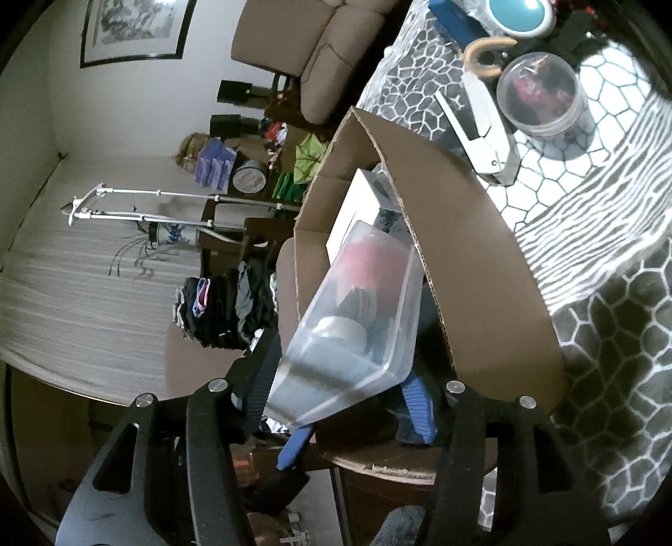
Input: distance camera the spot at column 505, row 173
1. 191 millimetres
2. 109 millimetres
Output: 1. 191 millimetres
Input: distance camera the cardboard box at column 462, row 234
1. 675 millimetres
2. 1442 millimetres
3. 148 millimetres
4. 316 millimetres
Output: 3. 148 millimetres
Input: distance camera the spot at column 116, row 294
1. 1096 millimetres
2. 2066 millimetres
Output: 1. 1096 millimetres
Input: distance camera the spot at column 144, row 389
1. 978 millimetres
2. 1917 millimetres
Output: 1. 978 millimetres
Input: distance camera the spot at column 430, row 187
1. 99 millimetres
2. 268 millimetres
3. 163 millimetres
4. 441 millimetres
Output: 3. 163 millimetres
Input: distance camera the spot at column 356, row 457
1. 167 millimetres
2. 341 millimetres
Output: 1. 167 millimetres
